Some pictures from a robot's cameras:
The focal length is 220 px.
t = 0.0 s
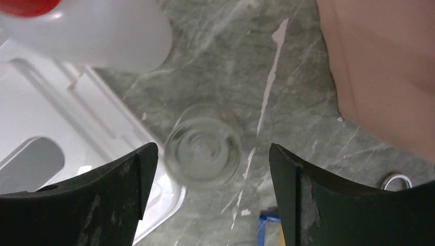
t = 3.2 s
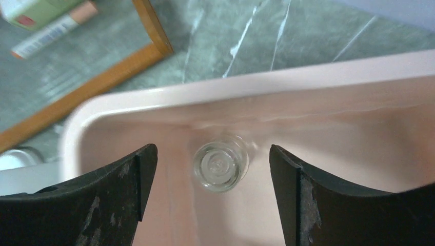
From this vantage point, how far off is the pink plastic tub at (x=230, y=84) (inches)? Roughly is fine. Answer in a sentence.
The z-distance from the camera to the pink plastic tub at (x=230, y=84) is 4 in.
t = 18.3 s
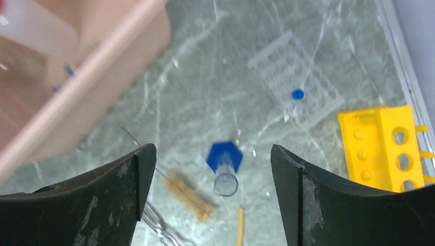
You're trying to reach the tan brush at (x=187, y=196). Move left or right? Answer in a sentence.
For alignment with the tan brush at (x=187, y=196), the direction of travel is left.
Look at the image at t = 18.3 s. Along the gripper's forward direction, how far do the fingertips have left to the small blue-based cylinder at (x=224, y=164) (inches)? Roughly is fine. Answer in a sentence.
Along the tool axis, the small blue-based cylinder at (x=224, y=164) sits beyond the tool tip by 3 in.
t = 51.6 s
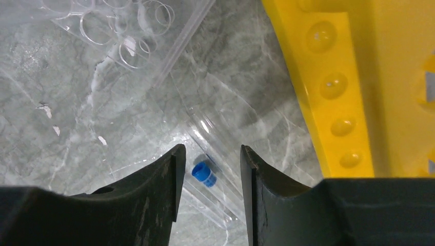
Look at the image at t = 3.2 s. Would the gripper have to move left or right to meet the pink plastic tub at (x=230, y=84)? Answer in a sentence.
With the gripper as reference, the pink plastic tub at (x=230, y=84) sits to the right.
